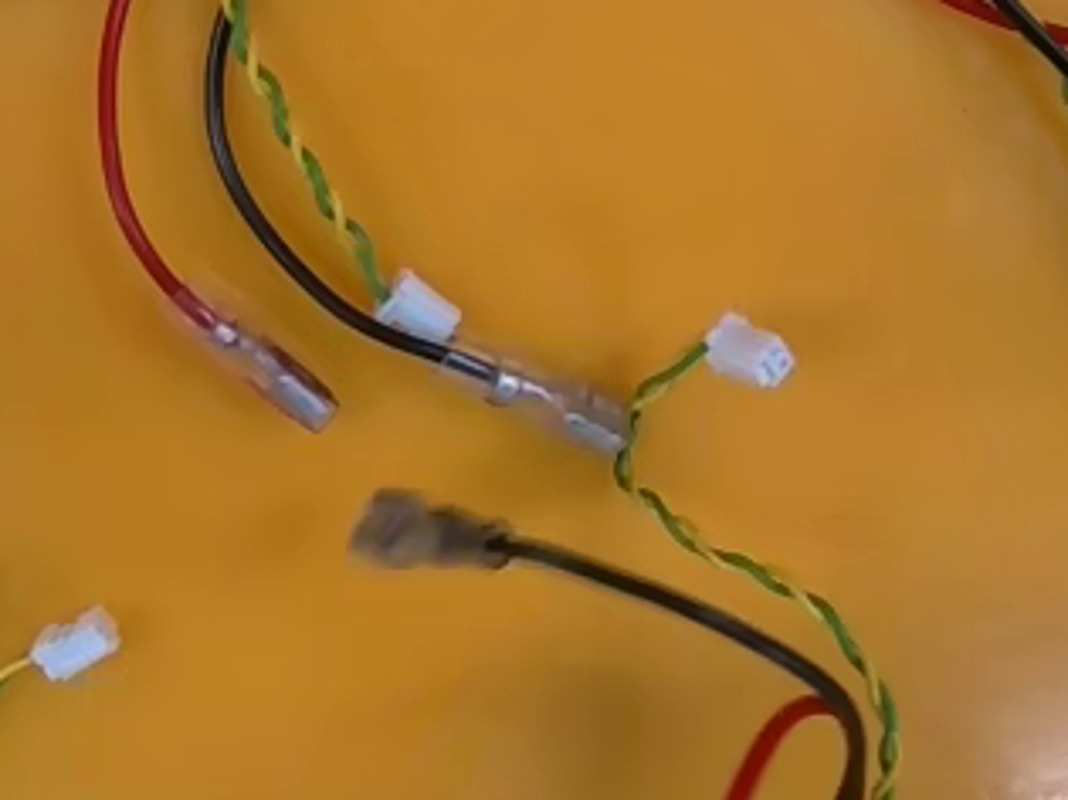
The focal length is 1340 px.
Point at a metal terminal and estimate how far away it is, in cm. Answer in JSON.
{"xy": [394, 530], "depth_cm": 15.5}
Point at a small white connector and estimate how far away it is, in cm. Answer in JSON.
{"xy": [96, 635], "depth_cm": 15.0}
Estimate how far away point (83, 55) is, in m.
0.141
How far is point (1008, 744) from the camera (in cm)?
16.7
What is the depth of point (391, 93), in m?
0.144
